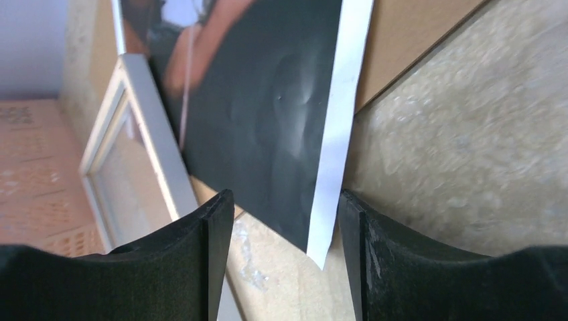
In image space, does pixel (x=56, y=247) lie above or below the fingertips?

Below.

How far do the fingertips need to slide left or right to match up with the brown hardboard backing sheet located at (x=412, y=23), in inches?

2.0in to the right.

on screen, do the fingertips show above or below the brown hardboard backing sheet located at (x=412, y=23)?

Below.

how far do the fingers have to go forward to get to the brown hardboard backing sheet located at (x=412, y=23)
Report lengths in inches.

1.2in.

